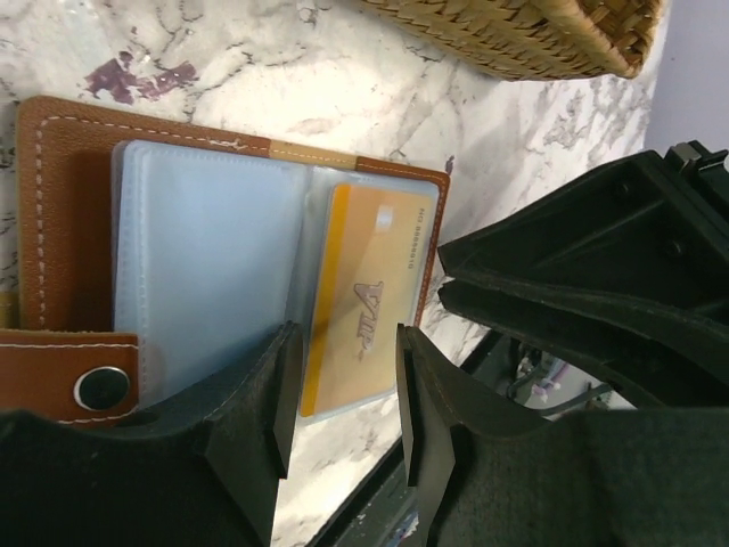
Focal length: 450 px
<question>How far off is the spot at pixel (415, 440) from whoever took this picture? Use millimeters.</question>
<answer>100</answer>
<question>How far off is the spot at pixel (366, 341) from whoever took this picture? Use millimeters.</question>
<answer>177</answer>
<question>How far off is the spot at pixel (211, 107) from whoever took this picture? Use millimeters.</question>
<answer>116</answer>
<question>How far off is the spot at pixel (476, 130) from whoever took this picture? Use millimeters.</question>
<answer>226</answer>
